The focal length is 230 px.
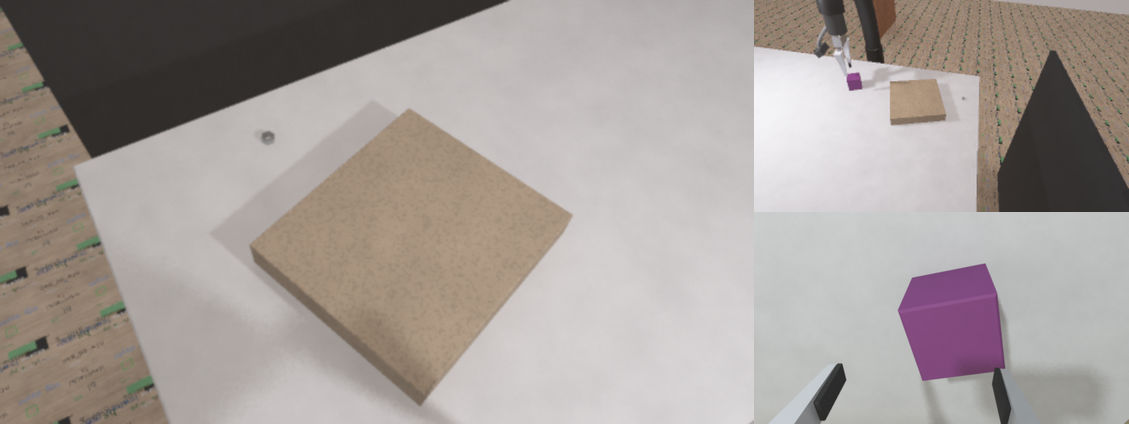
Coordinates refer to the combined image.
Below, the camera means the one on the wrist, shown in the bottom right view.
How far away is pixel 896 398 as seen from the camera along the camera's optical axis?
22.7cm

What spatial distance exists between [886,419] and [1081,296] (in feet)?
0.702

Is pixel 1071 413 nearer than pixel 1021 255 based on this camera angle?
No

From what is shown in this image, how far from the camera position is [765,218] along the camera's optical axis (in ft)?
0.483

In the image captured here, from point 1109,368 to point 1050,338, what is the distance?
0.063m

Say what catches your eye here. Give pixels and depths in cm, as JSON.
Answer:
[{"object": "block", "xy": [953, 323], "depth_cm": 12.1}]

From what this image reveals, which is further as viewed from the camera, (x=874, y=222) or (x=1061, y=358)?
(x=1061, y=358)

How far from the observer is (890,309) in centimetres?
17.6

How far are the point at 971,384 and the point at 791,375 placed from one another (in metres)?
0.168

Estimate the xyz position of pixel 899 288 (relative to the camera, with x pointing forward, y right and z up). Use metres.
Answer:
(0.167, -0.030, 0.022)

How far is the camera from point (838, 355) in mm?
202

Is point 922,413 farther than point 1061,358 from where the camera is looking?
Yes

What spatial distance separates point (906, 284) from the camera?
165 millimetres

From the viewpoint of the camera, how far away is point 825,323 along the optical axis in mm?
186

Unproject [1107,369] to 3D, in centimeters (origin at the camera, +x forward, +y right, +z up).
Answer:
(19.6, 14.0, -4.4)

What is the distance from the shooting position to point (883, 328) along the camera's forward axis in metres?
0.185

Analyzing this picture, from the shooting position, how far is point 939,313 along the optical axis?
118 mm

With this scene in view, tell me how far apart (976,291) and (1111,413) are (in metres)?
0.208
